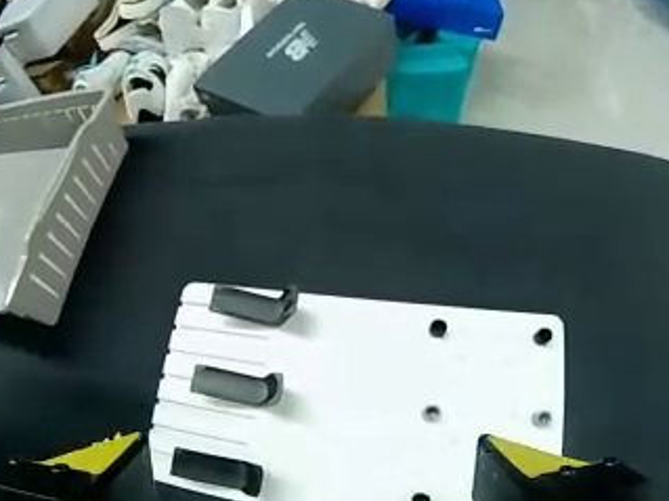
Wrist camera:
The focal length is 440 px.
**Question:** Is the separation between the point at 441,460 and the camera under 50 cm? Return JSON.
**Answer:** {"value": true}

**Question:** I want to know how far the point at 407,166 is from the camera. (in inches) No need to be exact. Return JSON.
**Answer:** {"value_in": 15}

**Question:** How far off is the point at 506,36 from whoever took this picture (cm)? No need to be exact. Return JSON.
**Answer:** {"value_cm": 166}

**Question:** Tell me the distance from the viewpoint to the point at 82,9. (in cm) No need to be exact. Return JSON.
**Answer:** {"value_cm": 133}

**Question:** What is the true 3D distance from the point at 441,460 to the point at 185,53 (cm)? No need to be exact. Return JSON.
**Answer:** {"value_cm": 88}

